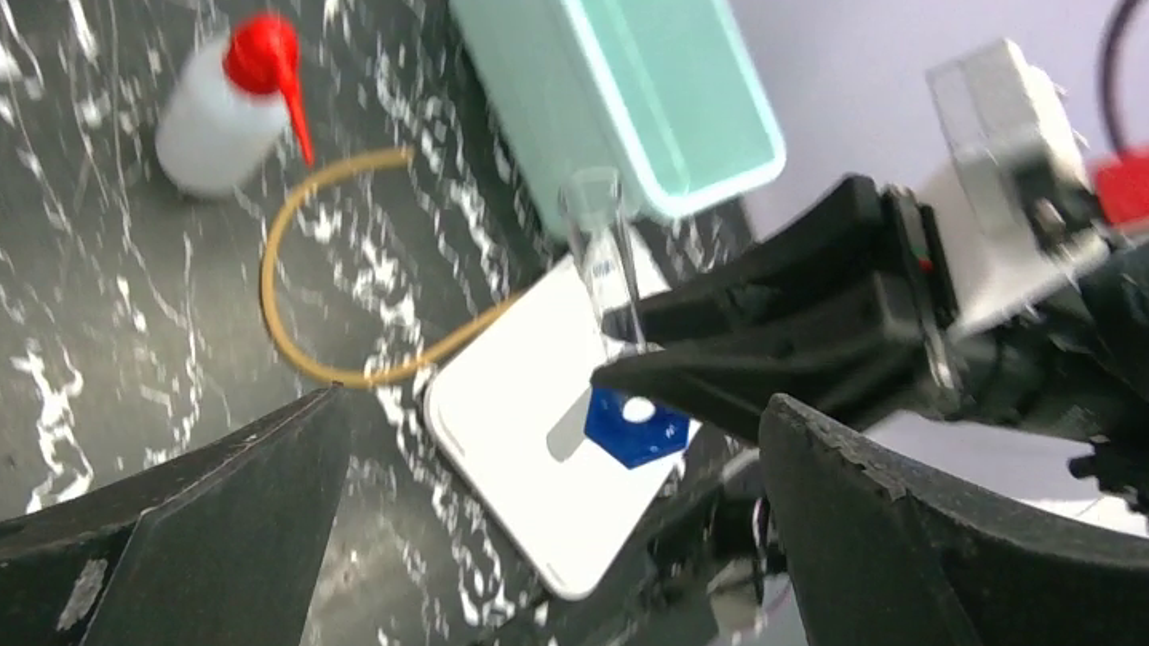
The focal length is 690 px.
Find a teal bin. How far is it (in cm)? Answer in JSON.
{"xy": [580, 104], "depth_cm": 53.1}
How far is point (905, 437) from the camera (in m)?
0.83
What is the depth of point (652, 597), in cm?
61.1
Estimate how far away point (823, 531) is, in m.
0.11
